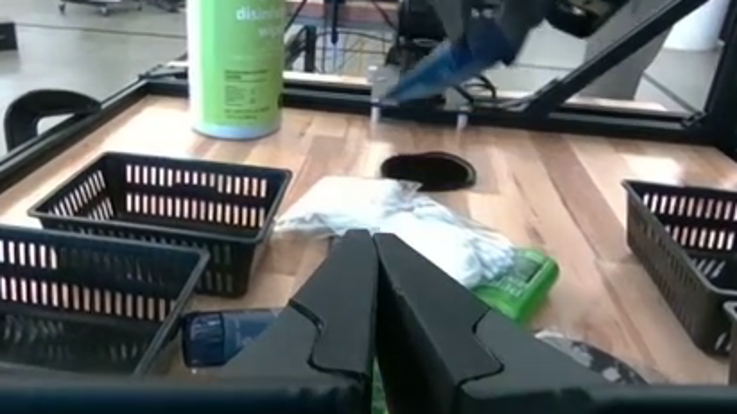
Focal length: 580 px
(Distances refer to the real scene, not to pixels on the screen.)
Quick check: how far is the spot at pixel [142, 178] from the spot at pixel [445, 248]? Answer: 26.3 centimetres
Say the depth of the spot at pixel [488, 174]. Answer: 62.1 centimetres
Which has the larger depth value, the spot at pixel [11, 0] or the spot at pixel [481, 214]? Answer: the spot at pixel [11, 0]
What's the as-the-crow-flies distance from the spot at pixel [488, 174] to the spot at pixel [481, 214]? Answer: 9.4 centimetres
